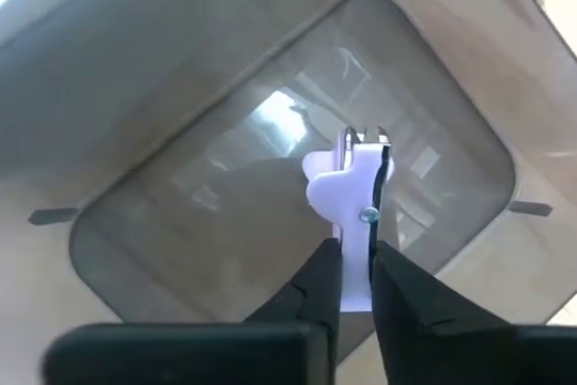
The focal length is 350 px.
I'm trying to aim at the white stapler remover seen at (x=343, y=198) — tell me the sideways and up/down shift. Tell me briefly.
Correction is 4 mm left and 19 mm up.
